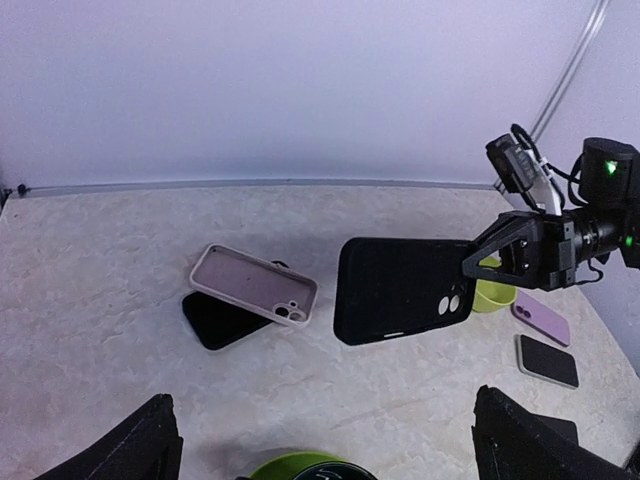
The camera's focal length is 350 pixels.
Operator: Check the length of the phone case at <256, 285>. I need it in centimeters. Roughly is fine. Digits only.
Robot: 15
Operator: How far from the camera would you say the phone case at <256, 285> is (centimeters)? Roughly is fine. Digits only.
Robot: 42
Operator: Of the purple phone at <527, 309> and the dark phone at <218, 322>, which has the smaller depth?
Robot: dark phone
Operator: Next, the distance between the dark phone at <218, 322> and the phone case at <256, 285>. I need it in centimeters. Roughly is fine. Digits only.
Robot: 7
